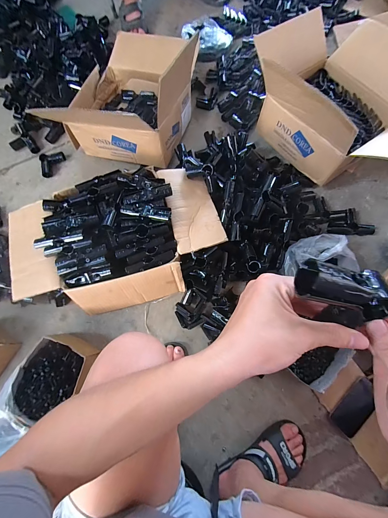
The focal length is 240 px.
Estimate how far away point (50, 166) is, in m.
0.84
